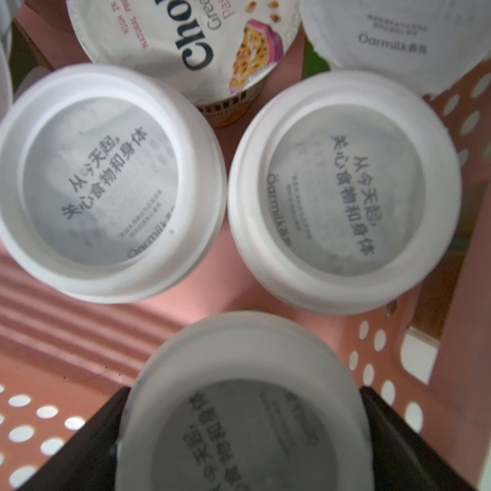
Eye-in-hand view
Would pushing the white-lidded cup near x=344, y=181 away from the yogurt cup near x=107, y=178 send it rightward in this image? yes
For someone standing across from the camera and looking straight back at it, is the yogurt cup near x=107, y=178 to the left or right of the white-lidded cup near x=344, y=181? right
